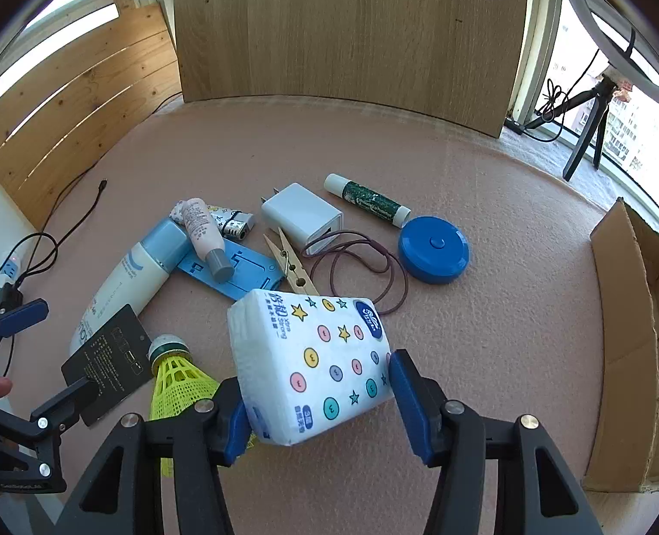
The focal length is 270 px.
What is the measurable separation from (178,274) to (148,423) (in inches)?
5.28

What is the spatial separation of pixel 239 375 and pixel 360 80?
1.222ft

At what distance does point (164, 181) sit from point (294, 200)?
181mm

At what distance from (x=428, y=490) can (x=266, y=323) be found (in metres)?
0.125

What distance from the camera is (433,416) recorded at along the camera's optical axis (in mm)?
69

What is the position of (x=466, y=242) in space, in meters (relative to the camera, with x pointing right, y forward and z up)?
(0.094, 0.167, 0.019)

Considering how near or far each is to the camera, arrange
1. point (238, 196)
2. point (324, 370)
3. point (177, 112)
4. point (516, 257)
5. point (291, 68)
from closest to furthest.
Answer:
1. point (324, 370)
2. point (516, 257)
3. point (238, 196)
4. point (291, 68)
5. point (177, 112)

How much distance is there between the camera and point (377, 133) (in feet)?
0.876

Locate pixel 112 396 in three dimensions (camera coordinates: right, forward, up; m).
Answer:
(-0.152, 0.123, -0.086)

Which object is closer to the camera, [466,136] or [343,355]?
[343,355]

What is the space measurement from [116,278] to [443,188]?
0.898 feet

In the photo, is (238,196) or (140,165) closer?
(238,196)

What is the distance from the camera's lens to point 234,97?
370 millimetres

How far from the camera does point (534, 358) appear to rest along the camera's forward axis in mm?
131

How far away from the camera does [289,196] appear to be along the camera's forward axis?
0.181 meters

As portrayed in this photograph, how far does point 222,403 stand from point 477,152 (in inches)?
12.70

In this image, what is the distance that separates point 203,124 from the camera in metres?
0.318

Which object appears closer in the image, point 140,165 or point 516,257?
point 516,257

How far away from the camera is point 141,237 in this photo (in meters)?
0.202

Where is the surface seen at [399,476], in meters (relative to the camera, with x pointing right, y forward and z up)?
(0.037, 0.104, -0.108)

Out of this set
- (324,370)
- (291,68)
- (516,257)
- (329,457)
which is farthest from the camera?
(291,68)

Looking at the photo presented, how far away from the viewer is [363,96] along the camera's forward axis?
1.034ft

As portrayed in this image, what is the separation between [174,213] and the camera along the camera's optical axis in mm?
199
